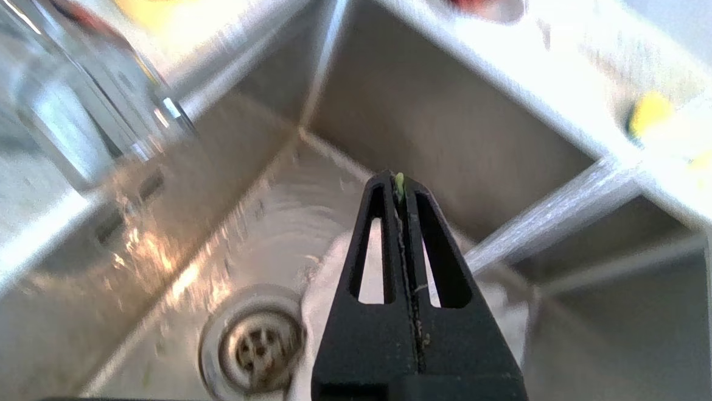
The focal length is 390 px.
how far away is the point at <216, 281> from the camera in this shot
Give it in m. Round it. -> 0.43 meters
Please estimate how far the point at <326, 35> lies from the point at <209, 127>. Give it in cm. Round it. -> 18 centimeters
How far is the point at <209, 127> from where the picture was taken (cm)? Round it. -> 29 centimeters
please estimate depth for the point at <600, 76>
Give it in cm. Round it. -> 40 centimeters
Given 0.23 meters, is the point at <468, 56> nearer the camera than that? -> No
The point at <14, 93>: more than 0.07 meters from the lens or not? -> Yes
